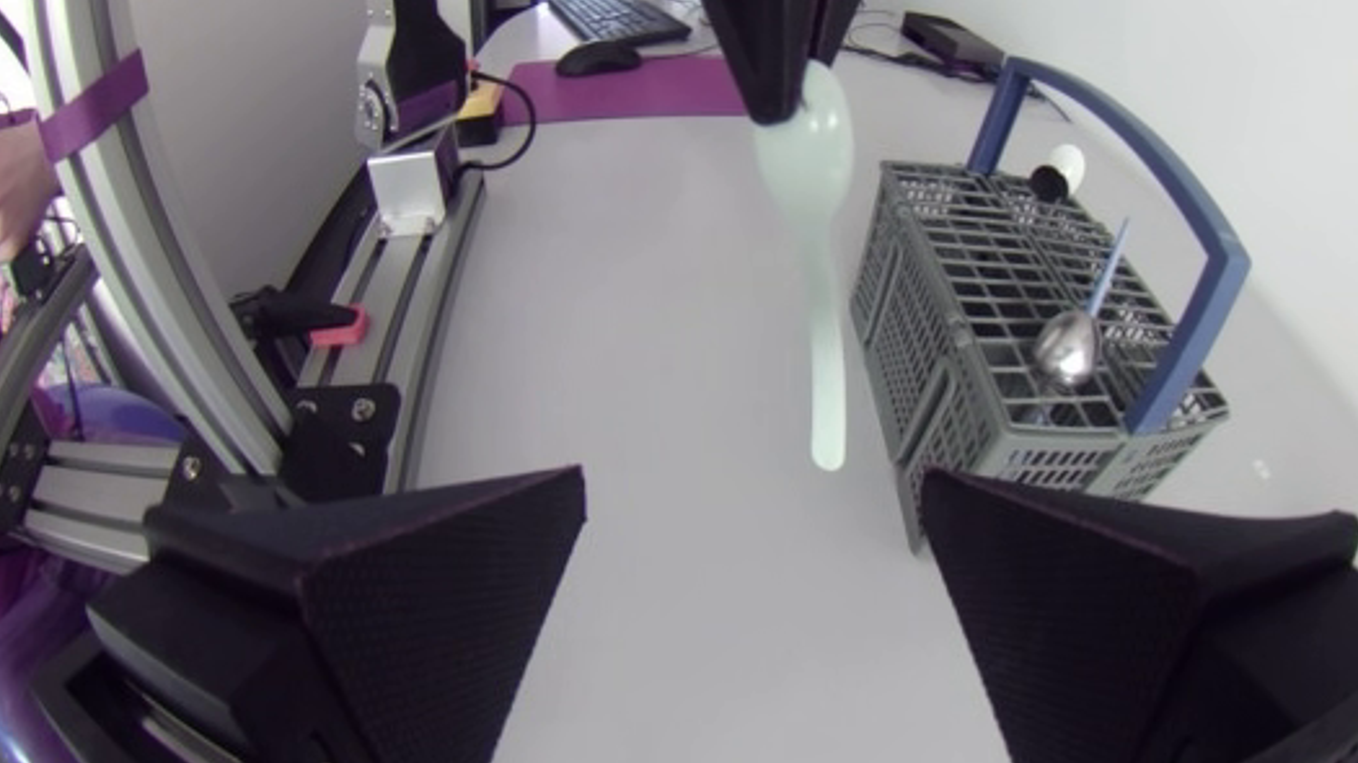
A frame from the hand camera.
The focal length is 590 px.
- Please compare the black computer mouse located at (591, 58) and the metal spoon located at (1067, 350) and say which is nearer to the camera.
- The metal spoon sits closer.
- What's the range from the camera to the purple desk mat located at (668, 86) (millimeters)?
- 733 mm, roughly.
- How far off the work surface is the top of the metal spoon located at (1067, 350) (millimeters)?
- Its top is 144 mm up.
